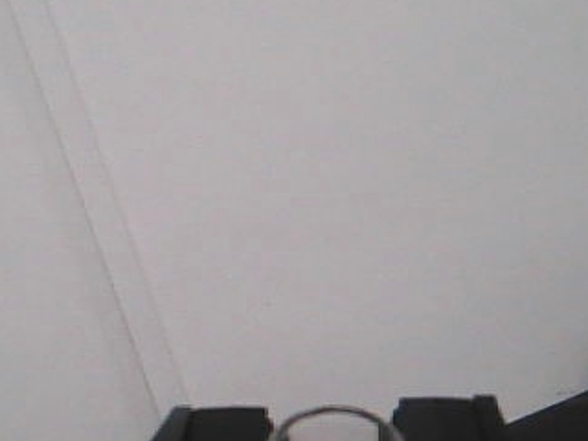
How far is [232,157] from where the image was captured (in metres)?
0.744

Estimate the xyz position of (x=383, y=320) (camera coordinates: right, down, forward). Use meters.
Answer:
(0.081, 0.090, 0.813)

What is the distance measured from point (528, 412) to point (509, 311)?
109mm

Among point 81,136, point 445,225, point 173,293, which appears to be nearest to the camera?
point 81,136

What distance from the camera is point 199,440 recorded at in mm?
116

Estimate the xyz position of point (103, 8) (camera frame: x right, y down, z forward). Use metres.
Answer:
(-0.142, -0.159, 0.694)

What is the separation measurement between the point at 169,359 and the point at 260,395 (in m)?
0.091

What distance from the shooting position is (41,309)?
0.724m

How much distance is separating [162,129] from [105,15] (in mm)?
95

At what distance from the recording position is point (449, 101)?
0.789 metres

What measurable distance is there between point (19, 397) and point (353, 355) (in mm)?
284

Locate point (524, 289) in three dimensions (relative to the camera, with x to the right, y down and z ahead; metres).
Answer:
(0.218, 0.065, 0.849)

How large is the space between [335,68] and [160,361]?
0.927ft

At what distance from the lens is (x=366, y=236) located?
792 millimetres

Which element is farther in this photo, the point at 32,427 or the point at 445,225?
the point at 445,225

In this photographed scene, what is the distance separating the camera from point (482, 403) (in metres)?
0.120

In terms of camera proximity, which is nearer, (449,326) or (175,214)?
(175,214)

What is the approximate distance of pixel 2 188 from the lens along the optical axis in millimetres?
698

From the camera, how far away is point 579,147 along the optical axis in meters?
0.835

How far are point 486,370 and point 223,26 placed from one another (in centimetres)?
40.2

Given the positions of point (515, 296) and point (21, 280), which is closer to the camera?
point (21, 280)

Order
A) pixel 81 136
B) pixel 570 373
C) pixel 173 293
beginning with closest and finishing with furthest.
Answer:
pixel 81 136
pixel 173 293
pixel 570 373

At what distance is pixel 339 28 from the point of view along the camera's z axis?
2.457 feet
